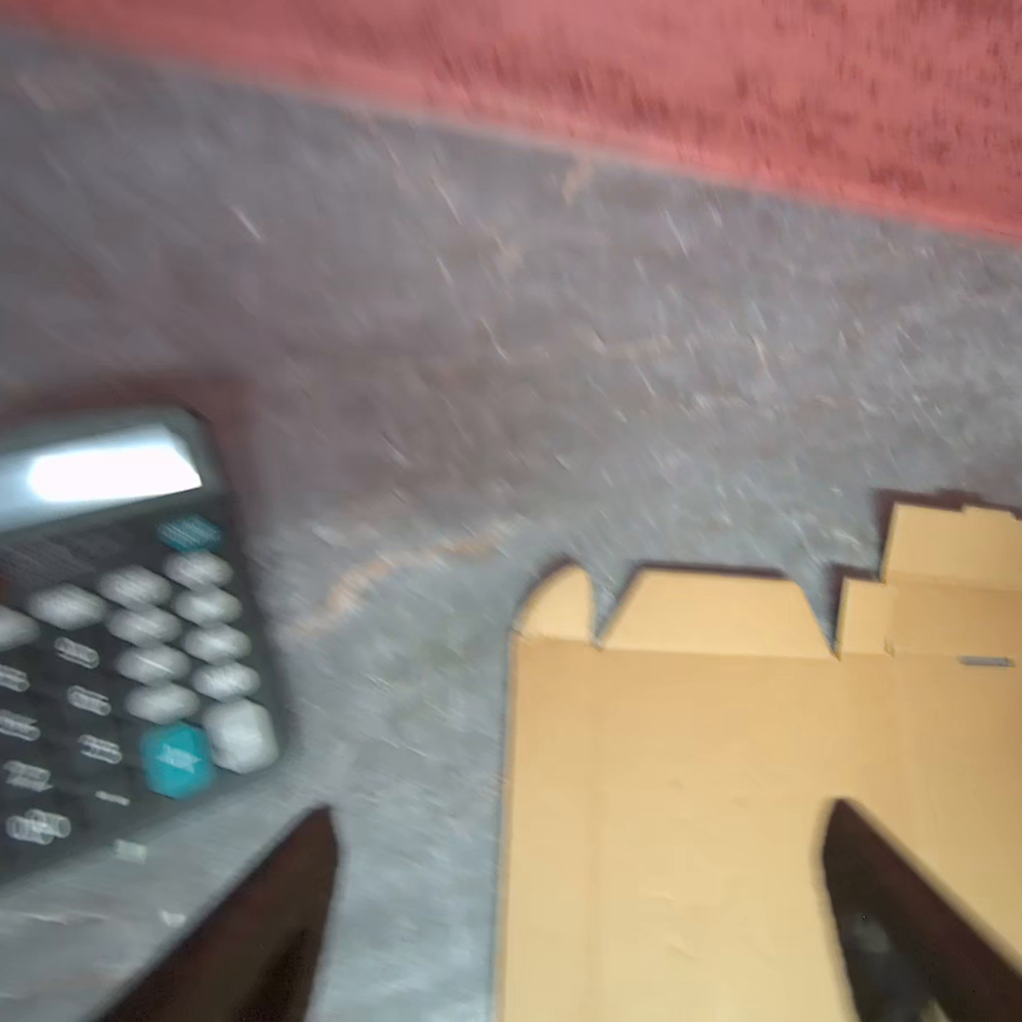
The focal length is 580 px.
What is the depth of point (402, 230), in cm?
32.6
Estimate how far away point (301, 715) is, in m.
0.245
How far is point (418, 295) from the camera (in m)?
0.317
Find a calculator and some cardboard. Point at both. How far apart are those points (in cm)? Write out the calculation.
Calculator: pixel (70, 657), depth ≈ 21.0 cm
Cardboard: pixel (695, 729), depth ≈ 28.9 cm
Offset in the image plane ≈ 25.0 cm
Depth offset = 28.9 - 21.0 = 7.9 cm
Straight-line distance = √(offset in the image plane² + depth offset²) = √(25.0² + 7.9²) = 26.2 cm
